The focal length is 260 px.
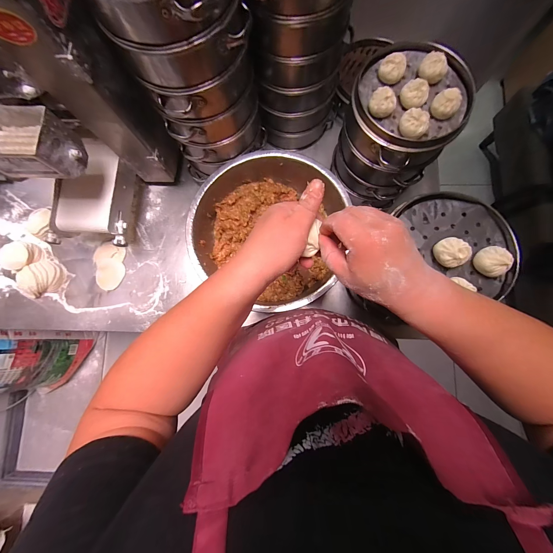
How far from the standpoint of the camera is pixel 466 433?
0.660 ft

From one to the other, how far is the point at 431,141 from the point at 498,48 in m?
0.645

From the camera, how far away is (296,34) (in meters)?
0.449

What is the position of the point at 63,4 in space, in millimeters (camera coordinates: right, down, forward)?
(-279, -355, 333)

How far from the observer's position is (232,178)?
1.930 feet

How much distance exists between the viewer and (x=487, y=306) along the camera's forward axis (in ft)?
0.811

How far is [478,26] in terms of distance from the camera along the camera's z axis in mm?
663

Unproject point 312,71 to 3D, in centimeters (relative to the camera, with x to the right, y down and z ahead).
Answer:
(7.3, -42.0, 52.2)

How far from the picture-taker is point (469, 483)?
0.536 feet

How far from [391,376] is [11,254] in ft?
2.940

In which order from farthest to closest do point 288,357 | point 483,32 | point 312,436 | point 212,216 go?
point 483,32, point 212,216, point 288,357, point 312,436

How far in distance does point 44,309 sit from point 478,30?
4.400 ft

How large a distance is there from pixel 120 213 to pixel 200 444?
0.570m

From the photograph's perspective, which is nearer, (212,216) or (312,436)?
(312,436)

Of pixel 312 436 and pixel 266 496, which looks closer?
pixel 266 496

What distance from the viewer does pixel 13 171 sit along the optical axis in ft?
1.502

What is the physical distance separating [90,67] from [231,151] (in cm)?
24.6

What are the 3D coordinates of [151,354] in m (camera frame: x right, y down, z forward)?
(-0.128, 0.080, 0.262)

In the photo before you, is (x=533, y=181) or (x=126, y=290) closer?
(x=126, y=290)

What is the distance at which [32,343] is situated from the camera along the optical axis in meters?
1.132

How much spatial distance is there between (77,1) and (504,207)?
1.754 meters

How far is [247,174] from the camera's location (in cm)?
60.0

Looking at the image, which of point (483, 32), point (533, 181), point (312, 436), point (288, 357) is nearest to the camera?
point (312, 436)
